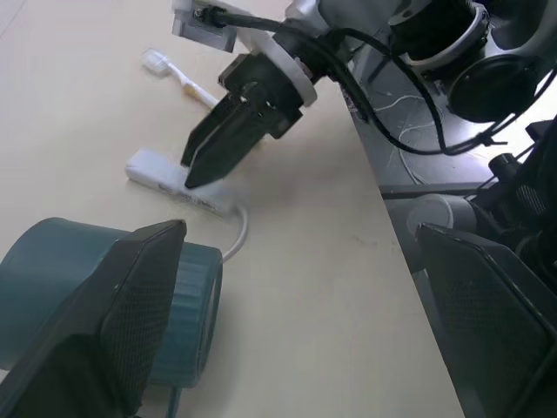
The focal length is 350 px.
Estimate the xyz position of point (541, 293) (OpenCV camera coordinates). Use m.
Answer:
(0.049, 0.015, 0.063)

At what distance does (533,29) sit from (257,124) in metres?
0.24

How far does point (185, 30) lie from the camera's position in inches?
9.53

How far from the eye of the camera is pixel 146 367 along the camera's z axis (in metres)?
0.07

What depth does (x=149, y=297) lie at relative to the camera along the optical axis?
7.4 cm

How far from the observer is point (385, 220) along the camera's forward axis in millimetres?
309

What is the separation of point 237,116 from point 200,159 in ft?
0.14

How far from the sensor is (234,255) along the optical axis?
0.27 metres

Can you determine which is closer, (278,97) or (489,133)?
(278,97)

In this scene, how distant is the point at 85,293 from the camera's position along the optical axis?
0.200 feet

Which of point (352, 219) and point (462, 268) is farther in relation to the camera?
point (352, 219)

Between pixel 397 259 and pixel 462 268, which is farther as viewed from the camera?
pixel 397 259

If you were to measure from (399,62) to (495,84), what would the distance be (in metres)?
0.08

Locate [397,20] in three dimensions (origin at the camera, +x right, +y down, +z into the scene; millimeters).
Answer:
(92, -148, 263)

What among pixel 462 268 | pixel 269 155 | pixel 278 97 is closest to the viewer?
pixel 462 268

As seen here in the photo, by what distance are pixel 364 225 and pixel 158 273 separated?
0.805 ft

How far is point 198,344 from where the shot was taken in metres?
0.18

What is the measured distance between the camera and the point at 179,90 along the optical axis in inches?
15.12

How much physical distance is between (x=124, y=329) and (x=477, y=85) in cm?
32.2

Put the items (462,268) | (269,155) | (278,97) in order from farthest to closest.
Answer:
1. (269,155)
2. (278,97)
3. (462,268)

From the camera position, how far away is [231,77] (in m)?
0.24

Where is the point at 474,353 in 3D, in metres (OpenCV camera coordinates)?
(0.043, 0.031, 0.074)

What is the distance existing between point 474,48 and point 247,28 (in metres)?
0.18
